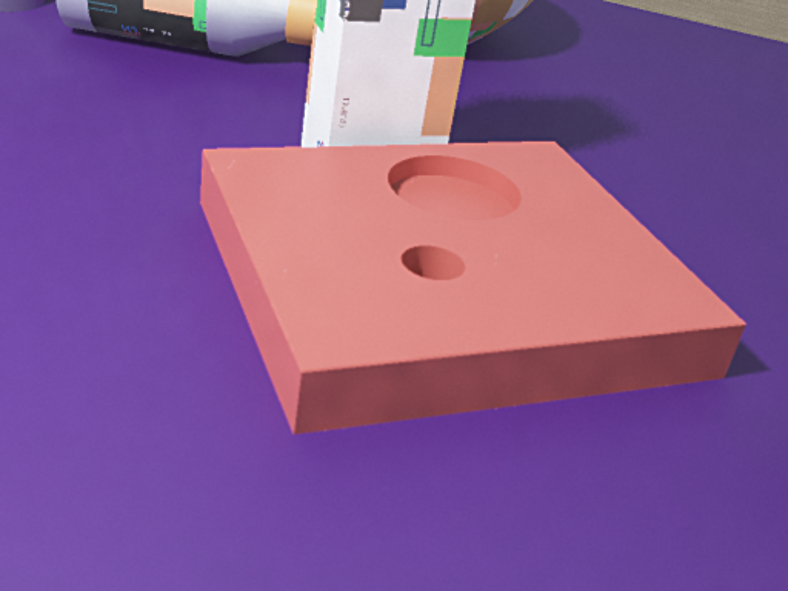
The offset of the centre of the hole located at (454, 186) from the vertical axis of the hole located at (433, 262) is 5.6 cm.
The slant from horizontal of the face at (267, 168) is 0°.
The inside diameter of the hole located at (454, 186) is 4.9 cm.
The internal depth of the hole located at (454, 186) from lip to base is 0.8 cm.
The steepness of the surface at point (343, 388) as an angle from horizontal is 90°.
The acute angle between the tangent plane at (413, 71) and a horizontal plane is 90°.
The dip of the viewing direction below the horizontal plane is 33°.
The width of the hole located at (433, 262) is 2.0 cm.
